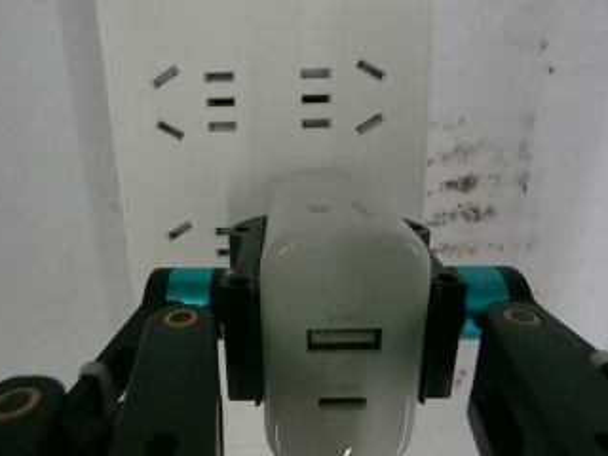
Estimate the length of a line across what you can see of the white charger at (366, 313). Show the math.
True span ≈ 3.0 cm
Edges: (261, 313), (426, 313)
Span in pixels = 426 − 261 = 165 px
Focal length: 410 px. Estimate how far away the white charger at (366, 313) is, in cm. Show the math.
Depth = focal length × true span / span in pixels = 410 × 3.0 / 165 = 7.5 cm
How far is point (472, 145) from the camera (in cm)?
13.9
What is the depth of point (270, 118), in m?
0.111
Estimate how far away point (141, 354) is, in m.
0.062
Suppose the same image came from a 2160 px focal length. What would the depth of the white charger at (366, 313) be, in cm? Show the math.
Depth = focal length × true span / span in pixels = 2160 × 3.0 / 165 = 39.3 cm
